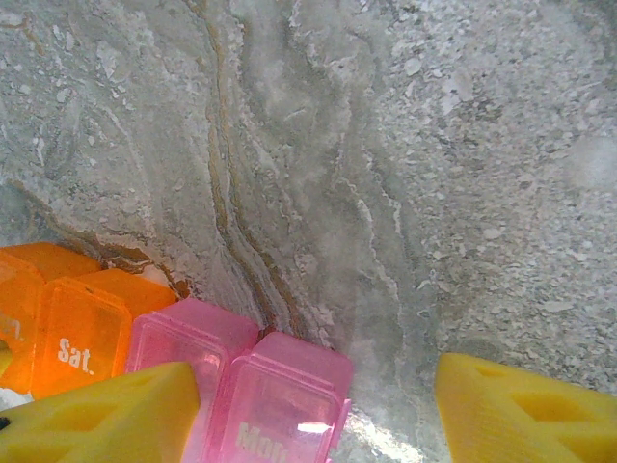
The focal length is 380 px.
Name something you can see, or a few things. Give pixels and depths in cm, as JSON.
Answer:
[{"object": "grey marbled table", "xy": [435, 145], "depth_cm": 9.4}]

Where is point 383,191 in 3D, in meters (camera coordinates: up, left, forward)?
(0.011, -0.019, 0.098)

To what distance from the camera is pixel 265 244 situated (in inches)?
4.27

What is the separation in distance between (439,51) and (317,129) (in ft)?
0.116

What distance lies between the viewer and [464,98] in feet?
0.298

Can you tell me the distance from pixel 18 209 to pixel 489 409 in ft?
0.511

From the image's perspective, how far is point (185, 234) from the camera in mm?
115

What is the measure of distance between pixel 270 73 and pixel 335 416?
89 mm

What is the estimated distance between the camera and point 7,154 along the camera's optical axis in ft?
0.431

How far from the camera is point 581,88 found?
3.32 inches

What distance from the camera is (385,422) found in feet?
0.342

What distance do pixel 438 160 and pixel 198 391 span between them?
0.271 feet

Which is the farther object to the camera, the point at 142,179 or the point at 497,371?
the point at 142,179

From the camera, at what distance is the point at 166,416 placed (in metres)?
0.078

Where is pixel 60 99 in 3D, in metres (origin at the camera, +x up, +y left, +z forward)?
(0.044, 0.082, 0.123)

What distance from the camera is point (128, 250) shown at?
0.122 m

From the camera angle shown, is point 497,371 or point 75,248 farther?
point 75,248

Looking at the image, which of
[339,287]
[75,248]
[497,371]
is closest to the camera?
[497,371]
